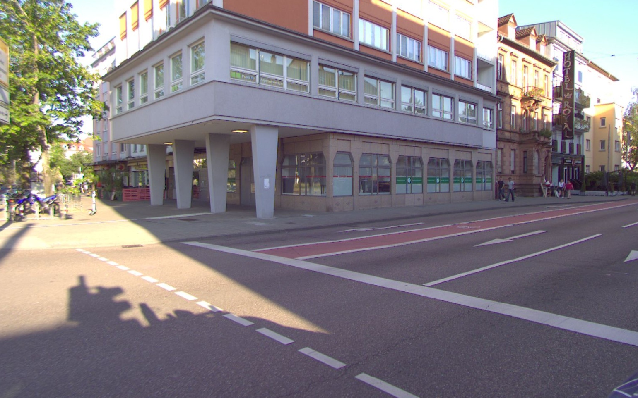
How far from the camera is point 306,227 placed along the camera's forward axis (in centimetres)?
1557

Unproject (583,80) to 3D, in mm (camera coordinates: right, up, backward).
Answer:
(30514, 13228, -48865)

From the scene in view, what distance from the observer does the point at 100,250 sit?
9904 millimetres

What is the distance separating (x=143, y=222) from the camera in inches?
645

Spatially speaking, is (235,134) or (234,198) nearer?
(235,134)

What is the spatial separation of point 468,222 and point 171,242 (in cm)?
1135

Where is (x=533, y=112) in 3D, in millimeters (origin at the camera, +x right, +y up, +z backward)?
(19871, 7805, -39163)

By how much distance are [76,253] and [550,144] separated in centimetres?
4406

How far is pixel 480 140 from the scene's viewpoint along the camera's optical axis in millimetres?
31198

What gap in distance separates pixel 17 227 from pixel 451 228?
15.8 metres

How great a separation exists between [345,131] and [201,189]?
1442cm

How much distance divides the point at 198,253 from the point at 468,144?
26.2 metres

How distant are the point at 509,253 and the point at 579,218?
1108 cm

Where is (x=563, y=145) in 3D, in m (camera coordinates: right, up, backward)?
(25.93, 5.53, -45.16)

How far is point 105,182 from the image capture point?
121ft

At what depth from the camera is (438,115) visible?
2739 cm

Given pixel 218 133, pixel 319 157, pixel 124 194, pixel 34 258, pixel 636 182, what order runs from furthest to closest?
pixel 636 182
pixel 124 194
pixel 319 157
pixel 218 133
pixel 34 258

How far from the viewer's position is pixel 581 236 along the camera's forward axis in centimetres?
1219

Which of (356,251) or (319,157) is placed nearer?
(356,251)

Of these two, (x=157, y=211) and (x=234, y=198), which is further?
(x=234, y=198)

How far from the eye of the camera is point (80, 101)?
36.0 m

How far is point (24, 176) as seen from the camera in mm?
29655

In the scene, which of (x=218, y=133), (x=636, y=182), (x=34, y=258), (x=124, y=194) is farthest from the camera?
(x=636, y=182)
